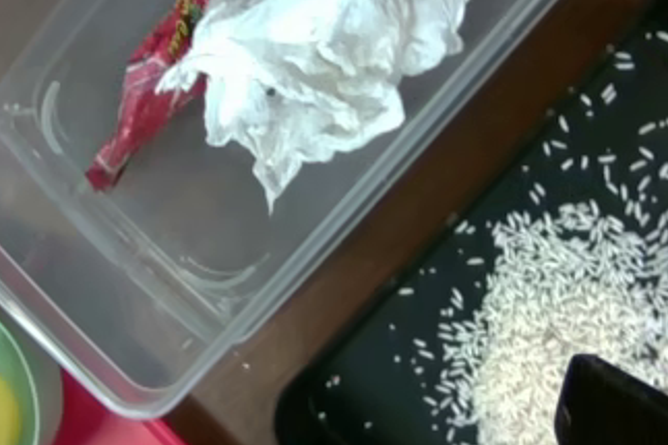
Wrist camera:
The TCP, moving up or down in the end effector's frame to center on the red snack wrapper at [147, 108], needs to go 52 mm down.
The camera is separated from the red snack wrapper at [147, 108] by 328 mm.
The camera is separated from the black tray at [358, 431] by 314 mm.
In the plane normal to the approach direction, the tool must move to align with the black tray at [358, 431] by 57 mm to the right and 184 mm down.
